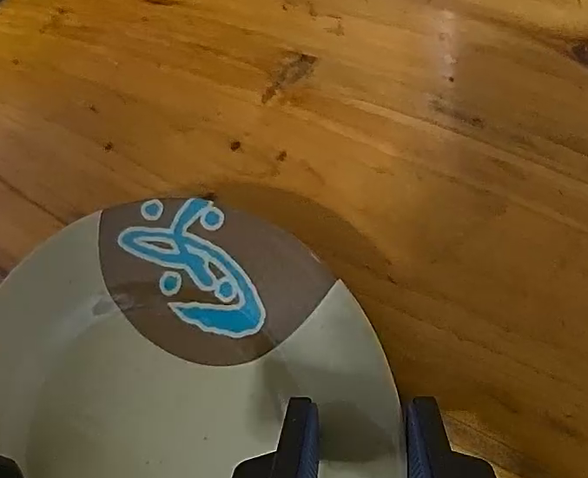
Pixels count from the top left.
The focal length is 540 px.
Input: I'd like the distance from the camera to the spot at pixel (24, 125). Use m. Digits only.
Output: 0.246
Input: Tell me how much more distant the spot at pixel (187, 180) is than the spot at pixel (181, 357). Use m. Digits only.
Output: 0.050
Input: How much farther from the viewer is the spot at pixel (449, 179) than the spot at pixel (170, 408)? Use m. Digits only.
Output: 0.024
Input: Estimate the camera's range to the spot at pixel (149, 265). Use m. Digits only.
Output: 0.155
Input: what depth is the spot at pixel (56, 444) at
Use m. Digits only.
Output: 0.148
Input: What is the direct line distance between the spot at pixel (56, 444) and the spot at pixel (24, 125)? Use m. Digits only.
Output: 0.168
